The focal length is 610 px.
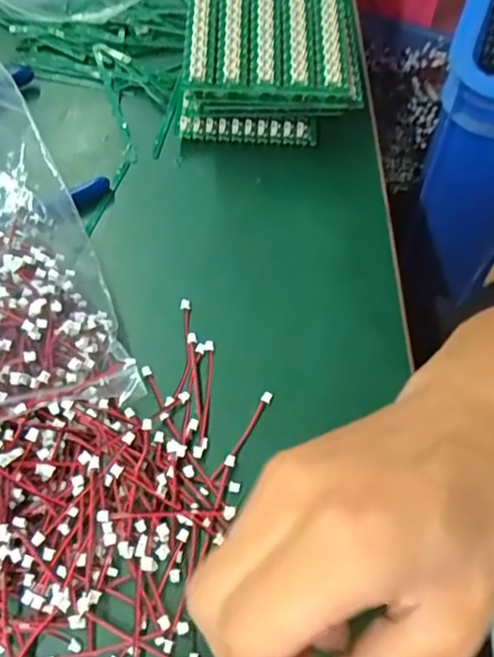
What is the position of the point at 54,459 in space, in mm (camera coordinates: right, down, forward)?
(-83, 56, 267)

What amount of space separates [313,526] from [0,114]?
0.28 metres

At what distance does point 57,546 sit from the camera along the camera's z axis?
0.848 ft

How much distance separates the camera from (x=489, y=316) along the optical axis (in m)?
0.24

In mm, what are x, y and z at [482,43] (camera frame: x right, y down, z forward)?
(246, -299, 626)

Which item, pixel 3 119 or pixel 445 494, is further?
pixel 3 119

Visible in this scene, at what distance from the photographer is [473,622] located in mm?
170

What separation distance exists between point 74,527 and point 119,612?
0.133 feet

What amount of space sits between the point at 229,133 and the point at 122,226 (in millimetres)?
82

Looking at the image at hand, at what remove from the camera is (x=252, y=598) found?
0.16m

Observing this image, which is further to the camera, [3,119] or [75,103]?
[75,103]

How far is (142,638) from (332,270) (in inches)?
7.85

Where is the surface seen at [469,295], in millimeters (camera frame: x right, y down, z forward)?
(240, -36, 656)

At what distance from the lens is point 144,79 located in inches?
14.73

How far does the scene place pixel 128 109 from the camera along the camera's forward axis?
36.9 cm

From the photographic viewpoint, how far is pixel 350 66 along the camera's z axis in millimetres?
343

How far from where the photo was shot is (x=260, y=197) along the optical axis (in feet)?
1.13

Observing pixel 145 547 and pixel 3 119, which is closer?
pixel 145 547

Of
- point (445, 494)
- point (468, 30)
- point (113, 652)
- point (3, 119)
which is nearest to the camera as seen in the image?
point (445, 494)

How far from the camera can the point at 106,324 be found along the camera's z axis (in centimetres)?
29.6

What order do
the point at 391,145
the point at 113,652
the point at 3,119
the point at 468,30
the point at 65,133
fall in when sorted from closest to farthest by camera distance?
the point at 113,652 < the point at 3,119 < the point at 65,133 < the point at 468,30 < the point at 391,145

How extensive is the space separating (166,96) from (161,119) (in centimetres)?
1.7

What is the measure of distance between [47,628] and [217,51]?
0.29 metres
